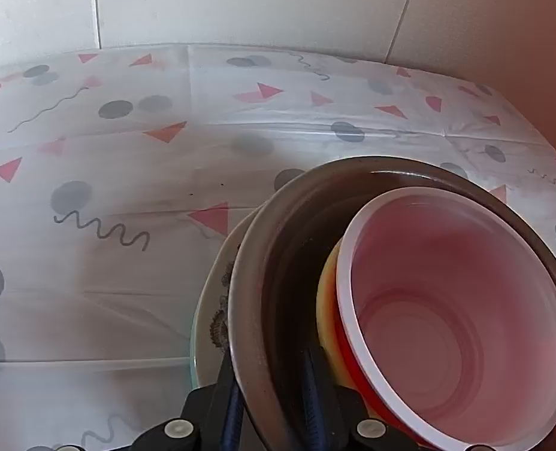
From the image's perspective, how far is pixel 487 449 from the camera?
0.062 meters

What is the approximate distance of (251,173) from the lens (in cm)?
25.9

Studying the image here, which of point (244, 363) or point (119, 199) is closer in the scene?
point (244, 363)

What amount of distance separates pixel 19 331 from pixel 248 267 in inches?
5.61

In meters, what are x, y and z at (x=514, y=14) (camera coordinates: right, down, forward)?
(0.392, -0.365, 0.446)

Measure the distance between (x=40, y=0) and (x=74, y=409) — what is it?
1.354 ft

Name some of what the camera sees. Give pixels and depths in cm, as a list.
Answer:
- patterned tablecloth (66, 263): 19.0 cm
- red bowl (450, 323): 16.6 cm
- steel bowl (258, 299): 11.5 cm

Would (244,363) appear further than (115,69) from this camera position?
No

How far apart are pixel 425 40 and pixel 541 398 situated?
52.0 cm

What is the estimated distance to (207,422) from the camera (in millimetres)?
78

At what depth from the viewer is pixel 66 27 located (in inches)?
13.05

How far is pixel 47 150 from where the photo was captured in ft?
0.804

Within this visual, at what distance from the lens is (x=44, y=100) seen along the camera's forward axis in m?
0.286

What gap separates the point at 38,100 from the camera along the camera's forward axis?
0.934ft

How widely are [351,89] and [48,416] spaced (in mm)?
384

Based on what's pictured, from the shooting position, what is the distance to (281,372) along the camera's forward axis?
0.352 feet

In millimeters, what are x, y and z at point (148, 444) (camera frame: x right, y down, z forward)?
(-28, 47, 66)

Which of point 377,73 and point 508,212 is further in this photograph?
point 377,73
